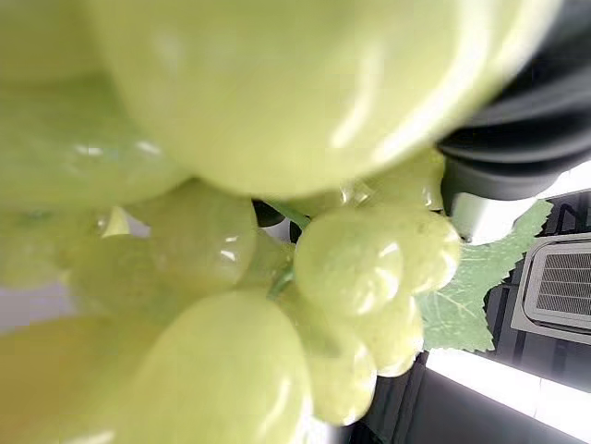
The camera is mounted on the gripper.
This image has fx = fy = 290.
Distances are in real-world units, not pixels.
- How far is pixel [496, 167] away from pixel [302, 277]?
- 48 mm
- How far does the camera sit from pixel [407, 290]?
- 74 mm
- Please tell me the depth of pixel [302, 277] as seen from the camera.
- 63 mm
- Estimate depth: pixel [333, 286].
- 60 mm
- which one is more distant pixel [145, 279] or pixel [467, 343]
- Pixel [467, 343]
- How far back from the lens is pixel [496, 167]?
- 62 mm
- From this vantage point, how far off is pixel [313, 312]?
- 62 mm
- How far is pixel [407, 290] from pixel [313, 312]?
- 27 mm
